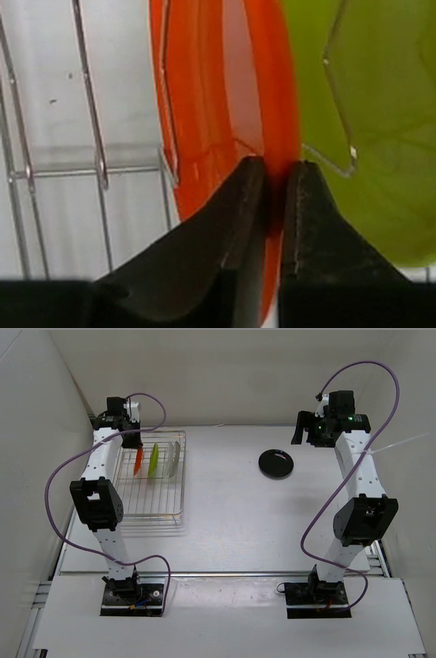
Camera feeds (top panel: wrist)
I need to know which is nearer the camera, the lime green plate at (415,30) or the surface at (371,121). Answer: the lime green plate at (415,30)
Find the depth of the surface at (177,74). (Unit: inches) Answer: 9.4 in
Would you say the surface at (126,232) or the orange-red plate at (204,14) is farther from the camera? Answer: the surface at (126,232)
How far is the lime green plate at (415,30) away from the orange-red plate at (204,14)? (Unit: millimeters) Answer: 68 mm
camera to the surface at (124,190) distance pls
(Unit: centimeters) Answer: 32.7 cm
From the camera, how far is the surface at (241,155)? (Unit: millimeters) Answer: 195 mm
